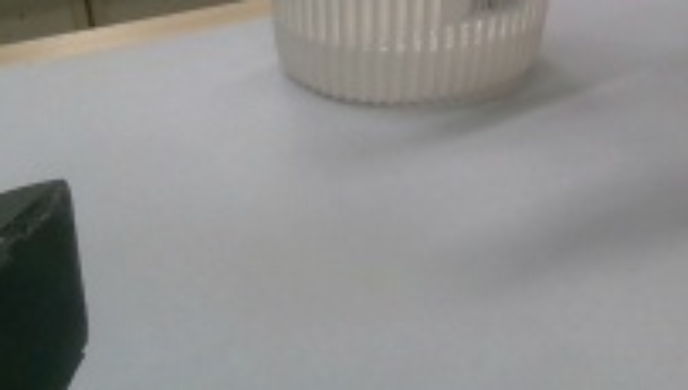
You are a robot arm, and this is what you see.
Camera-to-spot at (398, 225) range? 279 millimeters
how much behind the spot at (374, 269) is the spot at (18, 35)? 1179 millimeters
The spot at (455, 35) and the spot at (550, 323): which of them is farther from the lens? the spot at (455, 35)
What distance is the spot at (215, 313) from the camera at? 239 millimeters
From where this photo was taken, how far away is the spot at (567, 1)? 494 millimeters
